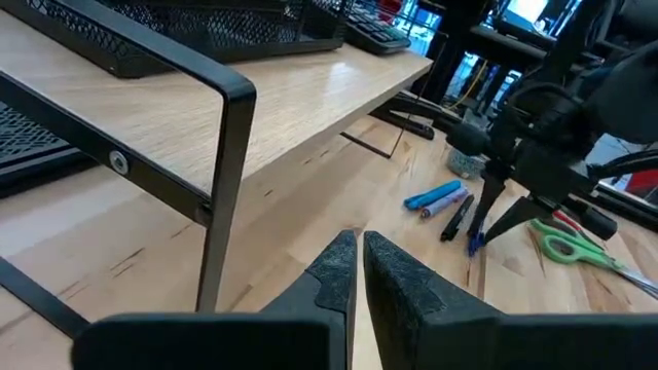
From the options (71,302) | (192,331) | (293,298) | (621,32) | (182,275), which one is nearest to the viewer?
(192,331)

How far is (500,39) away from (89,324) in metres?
0.998

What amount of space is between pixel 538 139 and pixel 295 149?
0.916 feet

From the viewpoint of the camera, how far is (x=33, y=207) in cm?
24.2

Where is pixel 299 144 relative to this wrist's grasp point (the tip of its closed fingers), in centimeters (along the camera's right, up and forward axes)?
(-2.6, 4.1, 5.4)

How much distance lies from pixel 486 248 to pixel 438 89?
708 mm

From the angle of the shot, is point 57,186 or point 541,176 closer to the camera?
point 57,186

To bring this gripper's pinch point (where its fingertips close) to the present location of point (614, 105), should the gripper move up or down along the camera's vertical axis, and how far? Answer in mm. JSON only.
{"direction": "up", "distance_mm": 82}

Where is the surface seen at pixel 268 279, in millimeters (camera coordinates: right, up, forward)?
(-48, -69, 256)

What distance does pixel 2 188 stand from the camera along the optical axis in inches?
9.67

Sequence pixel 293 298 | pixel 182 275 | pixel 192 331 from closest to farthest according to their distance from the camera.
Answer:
pixel 192 331, pixel 293 298, pixel 182 275

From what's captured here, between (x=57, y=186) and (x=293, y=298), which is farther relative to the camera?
(x=57, y=186)

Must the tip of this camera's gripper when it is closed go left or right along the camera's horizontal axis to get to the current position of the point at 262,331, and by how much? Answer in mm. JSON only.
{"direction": "left", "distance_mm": 17}

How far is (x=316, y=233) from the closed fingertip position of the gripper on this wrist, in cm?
20.8

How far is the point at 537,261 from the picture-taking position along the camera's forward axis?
1.298ft

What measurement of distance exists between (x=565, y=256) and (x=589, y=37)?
0.253 meters

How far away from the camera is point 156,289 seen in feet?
0.722

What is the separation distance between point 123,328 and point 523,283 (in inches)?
15.85

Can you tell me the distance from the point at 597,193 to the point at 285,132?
68.7 cm

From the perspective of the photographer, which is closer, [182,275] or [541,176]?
[182,275]

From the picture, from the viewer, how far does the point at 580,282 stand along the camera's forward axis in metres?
0.388

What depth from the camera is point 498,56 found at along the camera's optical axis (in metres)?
0.876

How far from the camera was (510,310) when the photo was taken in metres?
0.312

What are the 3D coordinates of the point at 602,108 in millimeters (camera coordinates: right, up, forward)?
(210, 62, 254)

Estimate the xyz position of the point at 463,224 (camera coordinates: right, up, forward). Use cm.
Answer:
(16.1, -4.4, 40.7)

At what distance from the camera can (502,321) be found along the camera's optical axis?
1.37 inches

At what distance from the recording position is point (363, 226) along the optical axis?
34.6cm
